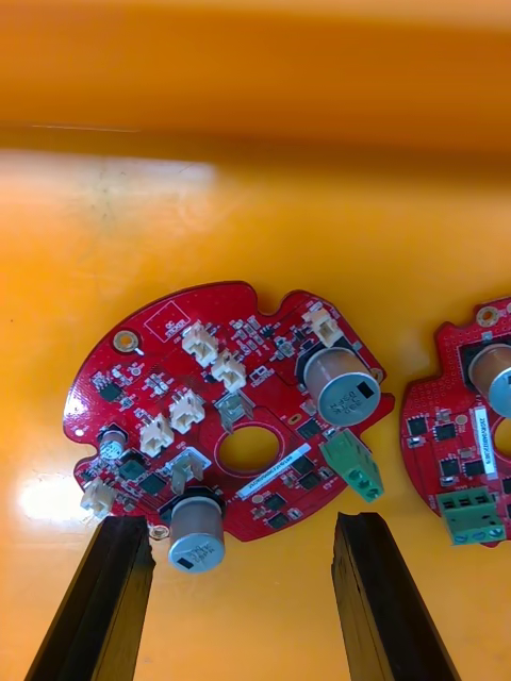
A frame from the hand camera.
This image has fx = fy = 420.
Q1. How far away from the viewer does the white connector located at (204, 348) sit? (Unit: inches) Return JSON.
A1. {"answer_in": 4.2}

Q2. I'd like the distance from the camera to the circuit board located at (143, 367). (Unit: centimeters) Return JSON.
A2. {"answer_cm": 11.5}

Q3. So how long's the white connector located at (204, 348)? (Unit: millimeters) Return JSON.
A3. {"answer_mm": 11}

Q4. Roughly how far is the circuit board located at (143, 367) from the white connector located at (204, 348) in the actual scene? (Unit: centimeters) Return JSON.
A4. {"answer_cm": 2.0}

